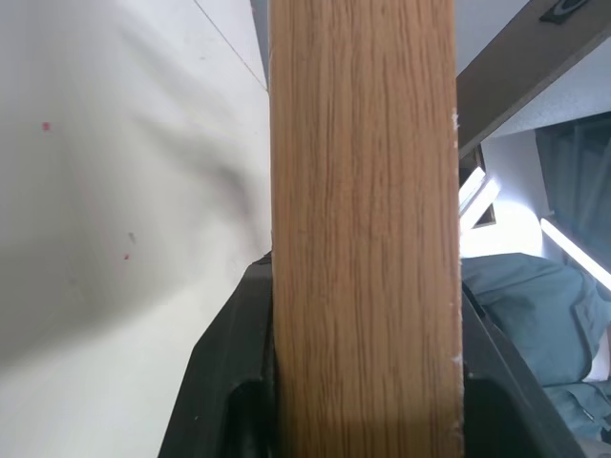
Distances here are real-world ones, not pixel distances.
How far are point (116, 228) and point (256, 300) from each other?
0.448 feet

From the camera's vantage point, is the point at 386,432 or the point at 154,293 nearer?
the point at 386,432

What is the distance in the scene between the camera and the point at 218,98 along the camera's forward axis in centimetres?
36.8

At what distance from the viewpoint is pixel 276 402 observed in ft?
0.197

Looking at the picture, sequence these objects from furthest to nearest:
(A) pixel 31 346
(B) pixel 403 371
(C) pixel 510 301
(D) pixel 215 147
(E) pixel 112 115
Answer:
(C) pixel 510 301
(D) pixel 215 147
(E) pixel 112 115
(A) pixel 31 346
(B) pixel 403 371

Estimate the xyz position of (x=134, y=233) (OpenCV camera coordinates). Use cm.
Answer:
(-8.9, 0.2, 19.4)

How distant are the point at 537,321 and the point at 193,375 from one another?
1.080 meters

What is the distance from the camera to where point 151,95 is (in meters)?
0.240

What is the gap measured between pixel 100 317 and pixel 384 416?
14.2 centimetres

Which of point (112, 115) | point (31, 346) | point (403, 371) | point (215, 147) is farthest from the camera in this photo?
point (215, 147)

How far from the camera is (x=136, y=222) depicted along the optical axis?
19.8cm

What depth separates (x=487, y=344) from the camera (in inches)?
2.46

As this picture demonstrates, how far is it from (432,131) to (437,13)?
18mm

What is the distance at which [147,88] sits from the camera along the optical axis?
23.7 cm

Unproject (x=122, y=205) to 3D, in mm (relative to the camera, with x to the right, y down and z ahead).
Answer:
(-92, -12, 189)

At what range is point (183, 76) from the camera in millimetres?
296

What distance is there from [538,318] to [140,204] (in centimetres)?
102.5

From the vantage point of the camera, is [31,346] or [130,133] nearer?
[31,346]

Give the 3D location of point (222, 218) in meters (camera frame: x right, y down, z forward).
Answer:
(-0.071, -0.010, 0.323)

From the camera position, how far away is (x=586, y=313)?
3.090ft

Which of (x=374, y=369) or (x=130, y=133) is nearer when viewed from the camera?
(x=374, y=369)

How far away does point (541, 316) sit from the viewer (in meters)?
0.939

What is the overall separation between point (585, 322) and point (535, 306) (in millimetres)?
124
